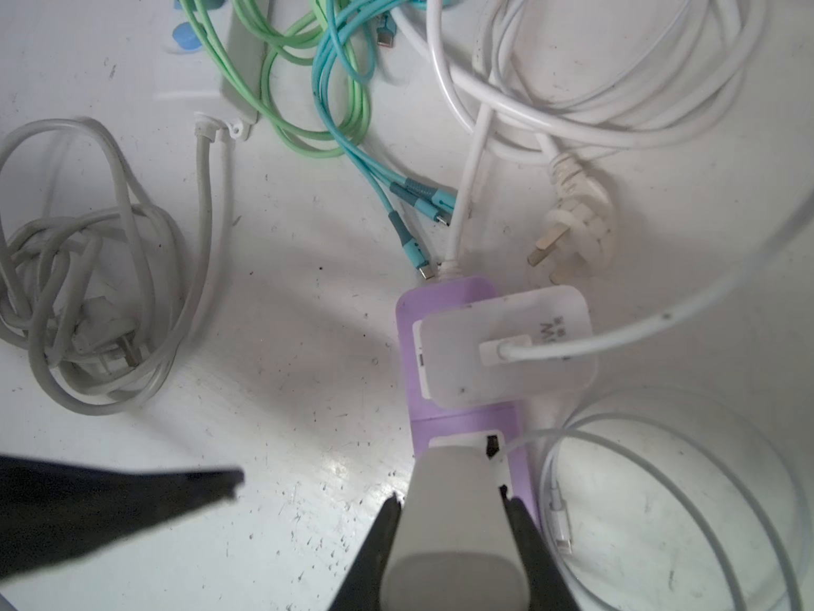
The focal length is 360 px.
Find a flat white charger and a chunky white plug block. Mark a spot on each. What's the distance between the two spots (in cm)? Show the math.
Flat white charger: at (458, 357), depth ≈ 10.7 cm
Chunky white plug block: at (453, 548), depth ≈ 6.5 cm
Difference in the image plane ≈ 2.8 cm
Depth difference = 10.7 - 6.5 = 4.2 cm
Total distance = √(difference in the image plane² + depth difference²) = √(2.8² + 4.2²) = 5.0 cm
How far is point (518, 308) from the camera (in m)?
0.105
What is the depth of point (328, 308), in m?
0.207
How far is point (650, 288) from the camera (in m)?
0.172
